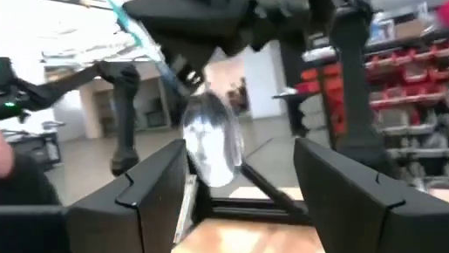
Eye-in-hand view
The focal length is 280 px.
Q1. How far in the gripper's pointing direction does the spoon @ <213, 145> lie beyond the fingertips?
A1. Something like 3.6 centimetres.

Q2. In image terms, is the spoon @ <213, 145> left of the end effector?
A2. yes

